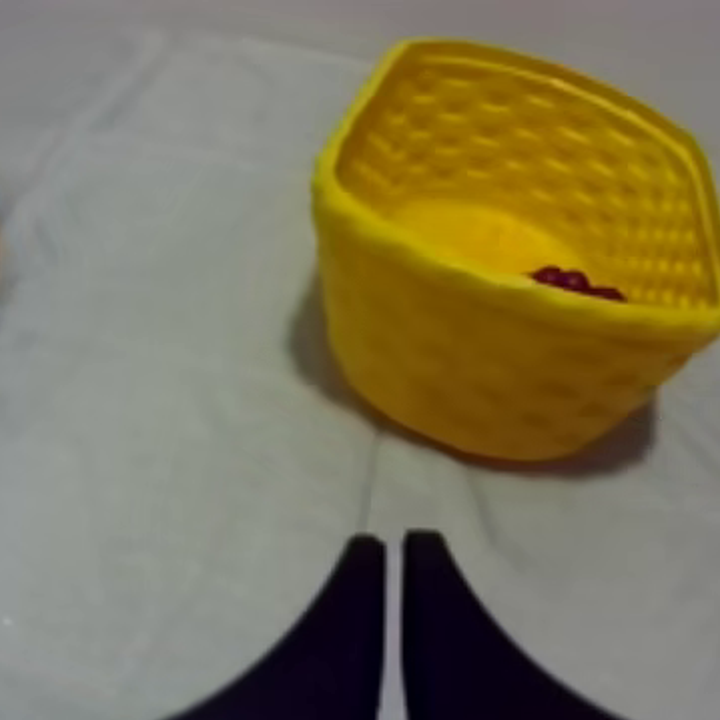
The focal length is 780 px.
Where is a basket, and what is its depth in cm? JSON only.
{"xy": [532, 341], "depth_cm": 27.5}
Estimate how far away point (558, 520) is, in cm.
33.1
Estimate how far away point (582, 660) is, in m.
0.286
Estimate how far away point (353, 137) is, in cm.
32.1
